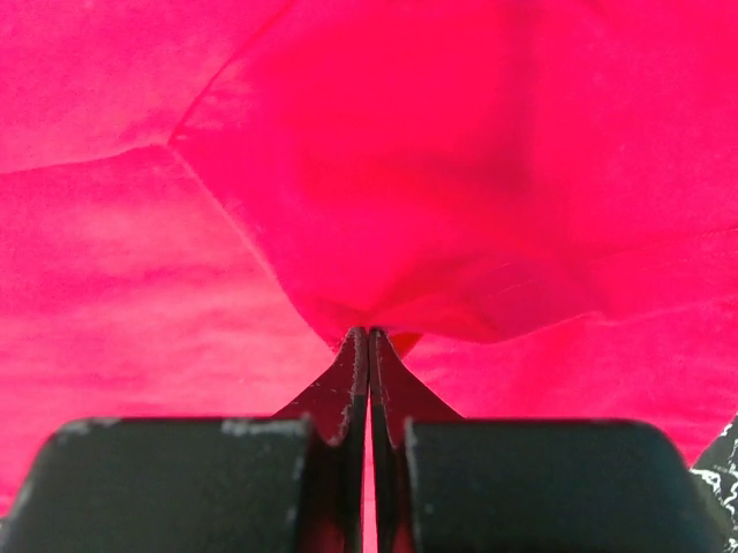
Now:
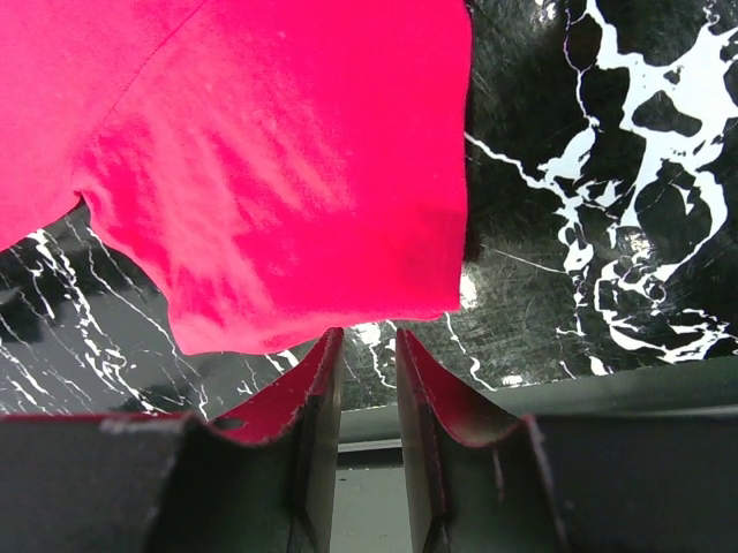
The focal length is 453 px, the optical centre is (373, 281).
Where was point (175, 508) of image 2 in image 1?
on the gripper
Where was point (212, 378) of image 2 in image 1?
out of view
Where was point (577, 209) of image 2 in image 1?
out of view
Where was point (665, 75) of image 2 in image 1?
out of view
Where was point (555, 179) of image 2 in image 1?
out of view
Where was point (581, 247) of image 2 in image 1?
out of view
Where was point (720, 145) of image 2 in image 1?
out of view
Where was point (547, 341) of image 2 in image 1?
out of view
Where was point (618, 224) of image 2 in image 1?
out of view
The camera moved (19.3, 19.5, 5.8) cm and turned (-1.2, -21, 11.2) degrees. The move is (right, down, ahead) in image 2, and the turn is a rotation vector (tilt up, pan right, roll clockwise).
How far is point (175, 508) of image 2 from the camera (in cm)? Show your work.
Match in image 1: it moves with the camera, so can't triangulate
Estimated depth ≈ 3.6 cm
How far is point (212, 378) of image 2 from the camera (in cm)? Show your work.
Match in image 1: out of view, so can't triangulate
Estimated depth ≈ 28.1 cm
